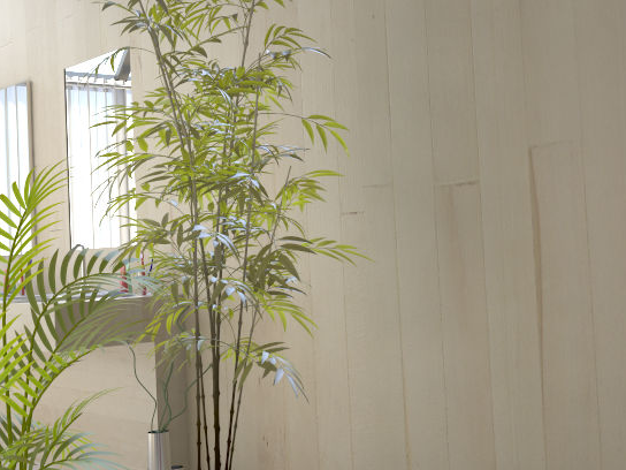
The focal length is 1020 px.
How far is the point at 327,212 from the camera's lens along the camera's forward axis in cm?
340

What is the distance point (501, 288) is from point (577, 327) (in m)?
0.28

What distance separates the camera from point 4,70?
5545 mm

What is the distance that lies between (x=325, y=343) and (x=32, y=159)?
245cm

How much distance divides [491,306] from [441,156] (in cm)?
47

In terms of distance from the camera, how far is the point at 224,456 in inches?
155

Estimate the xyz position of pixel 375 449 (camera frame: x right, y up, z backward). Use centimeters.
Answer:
(20, -68, -324)

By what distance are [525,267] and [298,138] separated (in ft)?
3.58

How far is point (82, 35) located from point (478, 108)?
2.55 m

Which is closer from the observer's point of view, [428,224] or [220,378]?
[428,224]

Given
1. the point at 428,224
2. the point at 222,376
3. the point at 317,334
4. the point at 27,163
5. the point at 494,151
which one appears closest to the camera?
the point at 494,151

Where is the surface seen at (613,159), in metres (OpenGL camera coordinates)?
(0.75, 0.19, -2.49)

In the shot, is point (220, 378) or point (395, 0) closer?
point (395, 0)

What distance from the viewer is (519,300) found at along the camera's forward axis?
2.75 m

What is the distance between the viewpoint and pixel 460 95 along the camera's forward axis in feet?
9.52

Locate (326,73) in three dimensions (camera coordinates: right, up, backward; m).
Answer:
(0.04, 0.54, -3.39)

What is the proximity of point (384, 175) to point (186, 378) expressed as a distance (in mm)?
1424

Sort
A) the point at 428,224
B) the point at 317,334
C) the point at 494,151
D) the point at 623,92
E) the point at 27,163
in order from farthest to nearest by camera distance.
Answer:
the point at 27,163
the point at 317,334
the point at 428,224
the point at 494,151
the point at 623,92

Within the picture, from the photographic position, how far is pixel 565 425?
264 cm

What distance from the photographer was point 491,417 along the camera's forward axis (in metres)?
2.84

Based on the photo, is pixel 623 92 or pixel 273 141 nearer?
pixel 623 92

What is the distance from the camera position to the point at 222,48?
3.88m

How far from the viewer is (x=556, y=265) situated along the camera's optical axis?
2.65 meters
